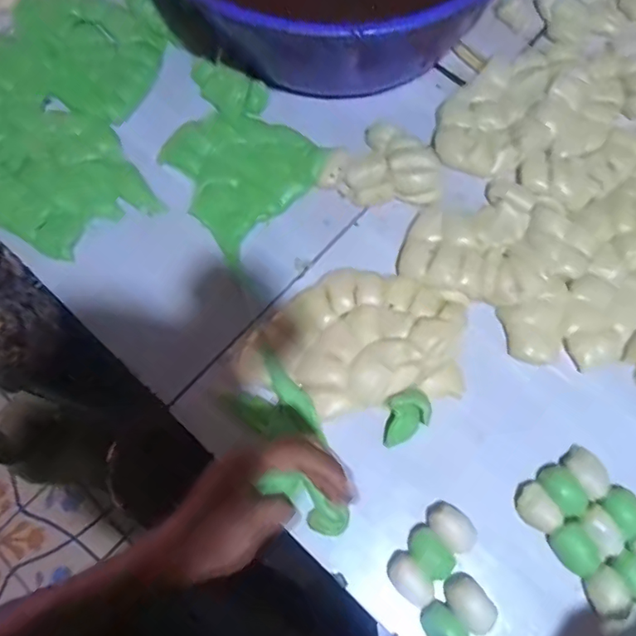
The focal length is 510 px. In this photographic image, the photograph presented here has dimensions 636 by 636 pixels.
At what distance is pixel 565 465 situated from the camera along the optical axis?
0.464 meters

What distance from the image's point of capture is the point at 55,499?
1327 millimetres

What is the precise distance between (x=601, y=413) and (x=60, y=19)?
74.7cm

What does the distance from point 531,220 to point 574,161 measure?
0.090 meters

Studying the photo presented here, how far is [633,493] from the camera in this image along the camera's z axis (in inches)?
18.21

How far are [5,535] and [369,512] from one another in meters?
1.279

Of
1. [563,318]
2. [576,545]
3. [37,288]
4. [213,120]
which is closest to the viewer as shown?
[576,545]

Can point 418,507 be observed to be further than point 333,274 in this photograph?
No

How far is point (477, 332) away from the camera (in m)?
0.507

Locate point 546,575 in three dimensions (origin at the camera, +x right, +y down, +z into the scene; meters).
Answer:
(0.199, 0.225, 0.443)

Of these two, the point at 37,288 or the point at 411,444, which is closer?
the point at 411,444

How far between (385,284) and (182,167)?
0.262 meters

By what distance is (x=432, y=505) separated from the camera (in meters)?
0.469

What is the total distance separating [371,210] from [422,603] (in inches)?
15.18

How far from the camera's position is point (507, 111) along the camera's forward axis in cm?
57.4

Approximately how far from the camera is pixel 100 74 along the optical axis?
2.006ft

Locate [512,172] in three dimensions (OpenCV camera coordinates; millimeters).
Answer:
(212, -158, 560)

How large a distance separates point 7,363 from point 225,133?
41.3 cm

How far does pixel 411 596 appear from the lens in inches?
17.51

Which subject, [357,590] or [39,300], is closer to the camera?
[357,590]

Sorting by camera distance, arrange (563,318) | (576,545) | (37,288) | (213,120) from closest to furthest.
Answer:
(576,545), (563,318), (213,120), (37,288)

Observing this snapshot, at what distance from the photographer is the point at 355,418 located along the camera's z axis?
0.492 metres

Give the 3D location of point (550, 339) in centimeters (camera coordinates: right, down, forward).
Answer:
(22.9, 2.1, 50.3)
